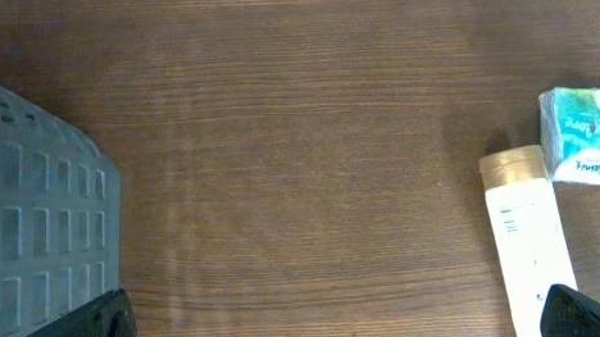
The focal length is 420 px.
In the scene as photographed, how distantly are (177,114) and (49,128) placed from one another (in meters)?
0.121

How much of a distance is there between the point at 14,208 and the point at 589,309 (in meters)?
0.253

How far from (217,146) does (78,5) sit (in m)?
0.197

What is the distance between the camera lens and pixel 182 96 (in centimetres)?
38.6

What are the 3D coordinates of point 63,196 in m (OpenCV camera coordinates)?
(-0.147, 0.018, 0.274)

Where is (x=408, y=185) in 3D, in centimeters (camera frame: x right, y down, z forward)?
(9.2, 1.4, 34.7)

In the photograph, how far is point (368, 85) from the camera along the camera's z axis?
364 mm

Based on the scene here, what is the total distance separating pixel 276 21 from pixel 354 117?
0.117 m

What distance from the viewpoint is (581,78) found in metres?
0.339

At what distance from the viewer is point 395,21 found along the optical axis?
0.370 meters

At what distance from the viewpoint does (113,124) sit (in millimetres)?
390

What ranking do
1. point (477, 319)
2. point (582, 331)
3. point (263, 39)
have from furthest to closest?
point (263, 39) > point (477, 319) > point (582, 331)

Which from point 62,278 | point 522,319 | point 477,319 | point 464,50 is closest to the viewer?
point 62,278

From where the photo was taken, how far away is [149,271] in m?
0.366

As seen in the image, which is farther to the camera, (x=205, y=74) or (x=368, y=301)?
(x=205, y=74)

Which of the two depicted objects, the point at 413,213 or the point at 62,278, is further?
the point at 413,213

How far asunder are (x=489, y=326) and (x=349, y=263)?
123 millimetres

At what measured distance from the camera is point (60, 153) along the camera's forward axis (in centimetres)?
27.7

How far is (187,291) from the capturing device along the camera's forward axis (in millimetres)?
359

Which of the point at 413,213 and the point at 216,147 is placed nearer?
the point at 413,213

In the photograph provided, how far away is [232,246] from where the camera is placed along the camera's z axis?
35.9 centimetres

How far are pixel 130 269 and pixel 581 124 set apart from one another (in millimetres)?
386

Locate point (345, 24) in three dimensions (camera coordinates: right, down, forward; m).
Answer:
(0.042, -0.131, 0.376)
